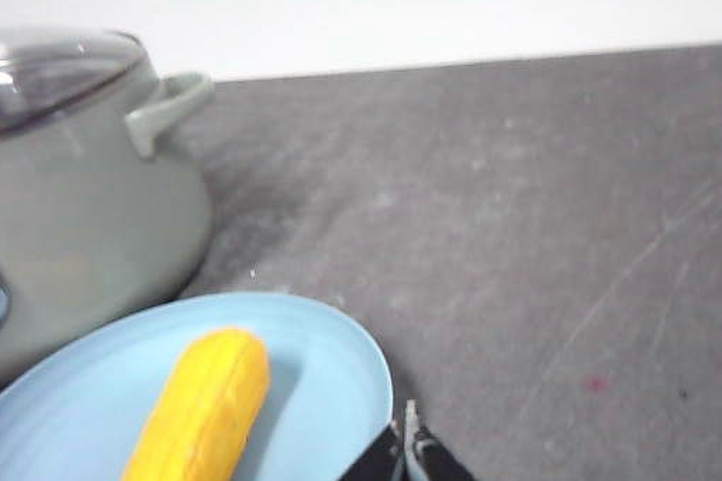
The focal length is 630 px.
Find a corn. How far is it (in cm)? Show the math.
Position in the image: (190, 438)
Opposite edges: (143, 431), (234, 469)
Span in pixels = √((234 − 143)² + (469 − 431)²) = 99 px
True span ≈ 4.0 cm
Depth = focal length × true span ÷ span in pixels = 630 × 4.0 ÷ 99 = 25.5 cm
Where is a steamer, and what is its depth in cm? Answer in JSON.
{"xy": [72, 234], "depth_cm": 32.2}
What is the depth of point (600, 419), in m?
0.280
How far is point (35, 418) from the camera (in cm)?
31.5
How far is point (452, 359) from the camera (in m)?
0.327
